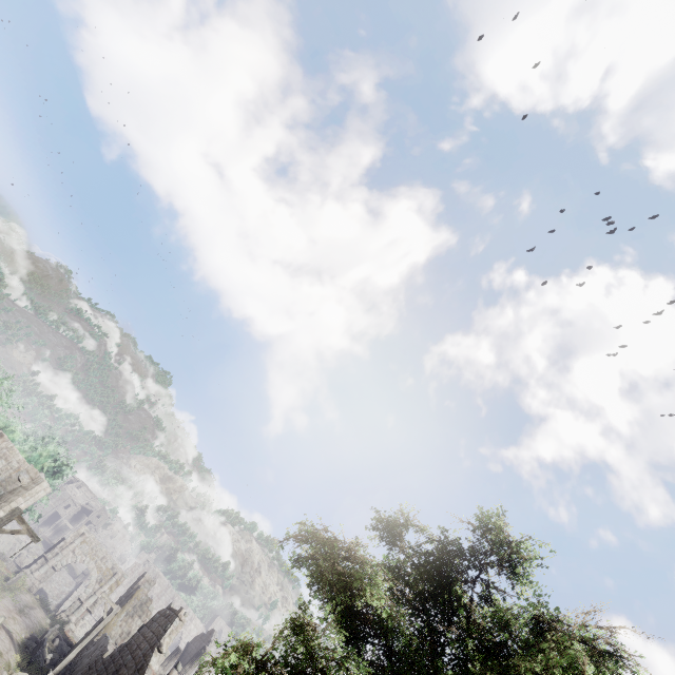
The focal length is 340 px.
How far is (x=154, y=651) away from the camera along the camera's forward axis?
17906 mm

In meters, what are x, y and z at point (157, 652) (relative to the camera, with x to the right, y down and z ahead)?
(-9.60, 16.81, 18.02)

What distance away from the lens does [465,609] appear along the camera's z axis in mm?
10172

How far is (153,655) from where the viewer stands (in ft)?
58.0

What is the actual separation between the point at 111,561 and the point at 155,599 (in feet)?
110

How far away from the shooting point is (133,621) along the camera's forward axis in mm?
29578

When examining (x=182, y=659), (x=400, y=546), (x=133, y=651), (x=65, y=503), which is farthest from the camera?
(x=65, y=503)

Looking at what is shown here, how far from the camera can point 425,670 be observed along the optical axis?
8.11m

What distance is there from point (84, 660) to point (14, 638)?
4829 millimetres

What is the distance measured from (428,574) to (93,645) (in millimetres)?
30106

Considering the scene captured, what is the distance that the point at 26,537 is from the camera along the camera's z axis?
186ft

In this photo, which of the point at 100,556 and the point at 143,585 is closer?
the point at 143,585

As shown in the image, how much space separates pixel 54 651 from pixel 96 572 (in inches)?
413

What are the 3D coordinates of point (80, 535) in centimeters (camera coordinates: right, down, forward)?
(-2806, 2161, 3688)

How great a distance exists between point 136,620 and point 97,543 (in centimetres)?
1183

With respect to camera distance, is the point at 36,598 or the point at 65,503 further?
the point at 65,503

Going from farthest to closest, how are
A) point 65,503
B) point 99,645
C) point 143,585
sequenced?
point 65,503, point 143,585, point 99,645

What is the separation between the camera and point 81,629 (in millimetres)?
50188

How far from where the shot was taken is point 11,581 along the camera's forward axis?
28.0 m

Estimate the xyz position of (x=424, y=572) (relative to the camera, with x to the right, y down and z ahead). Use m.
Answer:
(2.70, 7.28, 10.48)

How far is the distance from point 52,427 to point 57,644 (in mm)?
51458

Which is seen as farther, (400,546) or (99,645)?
(99,645)

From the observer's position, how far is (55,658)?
2352 centimetres
